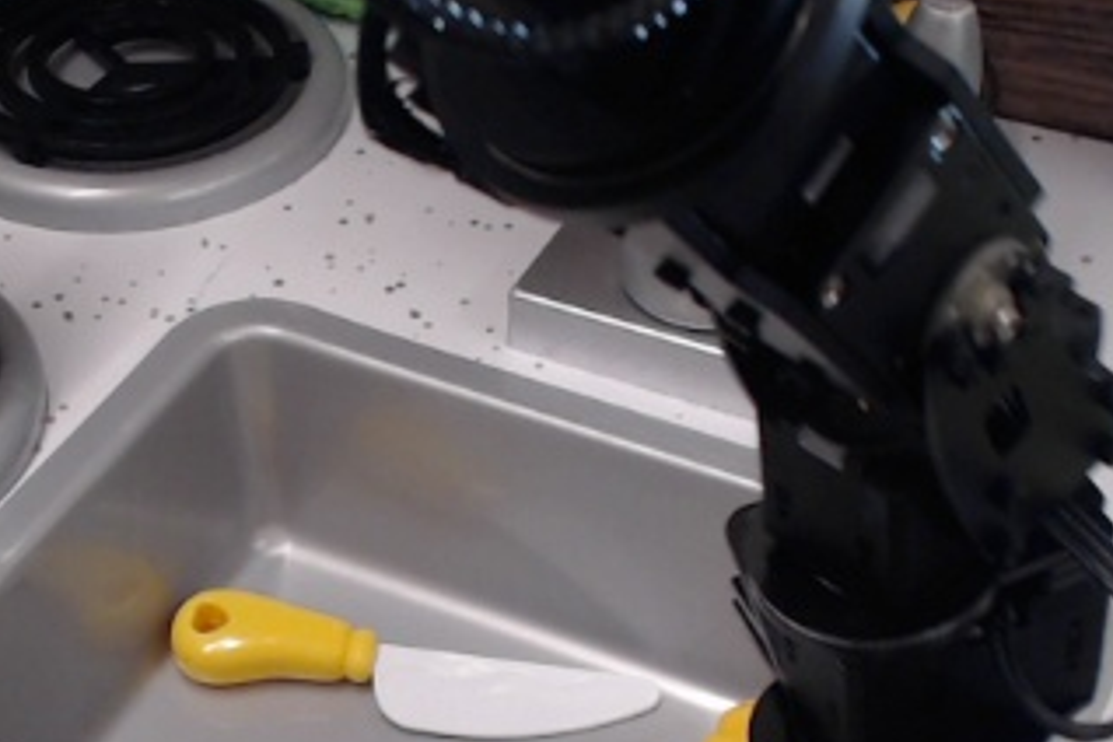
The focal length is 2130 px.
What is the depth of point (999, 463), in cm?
29.6
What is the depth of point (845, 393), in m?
0.311
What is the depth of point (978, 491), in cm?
29.6
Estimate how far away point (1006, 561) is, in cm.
31.8
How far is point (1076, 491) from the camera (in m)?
0.323
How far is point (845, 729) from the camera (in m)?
0.350
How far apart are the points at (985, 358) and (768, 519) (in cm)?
6.3
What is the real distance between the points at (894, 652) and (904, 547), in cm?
2.1
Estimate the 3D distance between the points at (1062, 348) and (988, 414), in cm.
1.6
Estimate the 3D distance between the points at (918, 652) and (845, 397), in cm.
4.3
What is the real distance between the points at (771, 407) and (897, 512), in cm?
2.4
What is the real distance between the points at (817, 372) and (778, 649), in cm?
8.0
